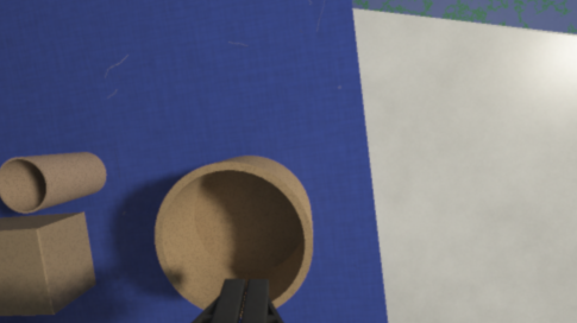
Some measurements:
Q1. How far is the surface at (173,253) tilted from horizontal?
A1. 90°

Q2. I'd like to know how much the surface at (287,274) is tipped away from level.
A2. 89°

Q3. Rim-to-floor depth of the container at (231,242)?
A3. 0.046 m

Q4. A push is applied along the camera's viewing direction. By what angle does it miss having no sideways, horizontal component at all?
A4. 7°

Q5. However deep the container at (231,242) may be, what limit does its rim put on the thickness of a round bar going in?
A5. 0.084 m

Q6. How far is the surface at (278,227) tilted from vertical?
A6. 90°

